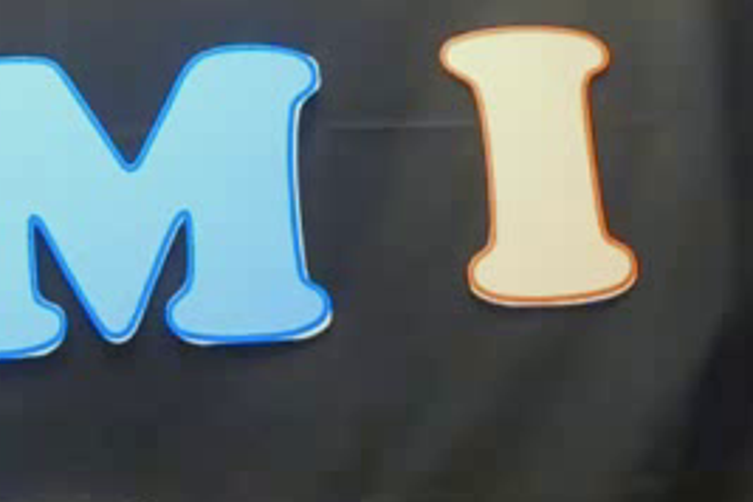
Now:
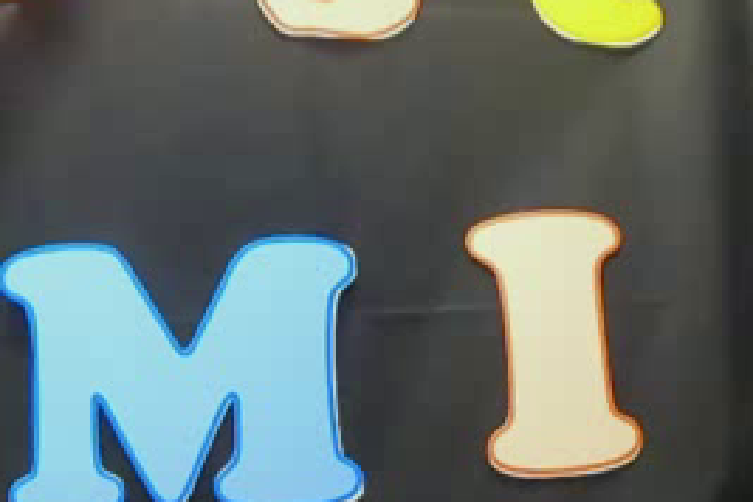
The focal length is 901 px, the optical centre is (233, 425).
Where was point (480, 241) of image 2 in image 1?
[456, 55]
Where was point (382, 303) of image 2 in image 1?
[349, 116]
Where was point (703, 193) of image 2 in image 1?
[696, 17]
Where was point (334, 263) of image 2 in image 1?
[295, 73]
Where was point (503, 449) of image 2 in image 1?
[484, 274]
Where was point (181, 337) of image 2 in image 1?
[127, 152]
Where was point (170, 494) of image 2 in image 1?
[116, 325]
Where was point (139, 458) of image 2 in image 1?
[81, 285]
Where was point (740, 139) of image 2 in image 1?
out of view
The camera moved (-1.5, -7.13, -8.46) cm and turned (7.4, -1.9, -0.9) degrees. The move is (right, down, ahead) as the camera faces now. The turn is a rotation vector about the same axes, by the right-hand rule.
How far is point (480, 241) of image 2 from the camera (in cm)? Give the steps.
Same point in image 1: (456, 55)
Lens distortion: too large to triangulate
Depth by eye ≈ 86.5 cm
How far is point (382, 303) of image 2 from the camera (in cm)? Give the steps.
Same point in image 1: (349, 116)
Lens distortion: too large to triangulate
Depth by eye ≈ 87.0 cm
